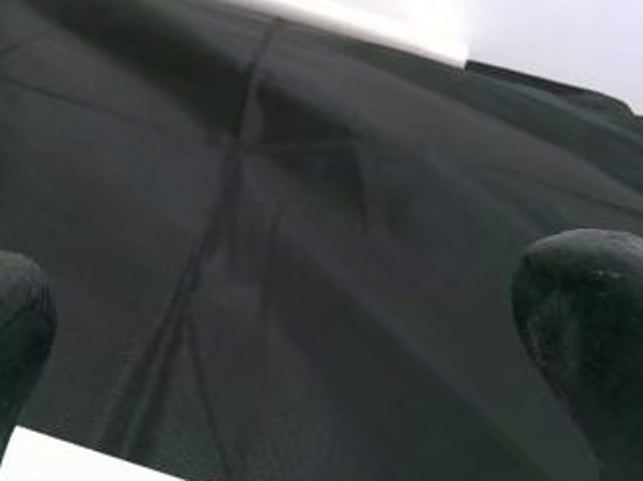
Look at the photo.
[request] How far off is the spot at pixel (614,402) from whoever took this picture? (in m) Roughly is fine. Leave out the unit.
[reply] 0.09
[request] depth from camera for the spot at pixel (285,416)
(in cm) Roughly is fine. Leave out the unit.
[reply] 20
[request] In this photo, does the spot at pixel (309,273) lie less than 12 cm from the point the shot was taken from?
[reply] No
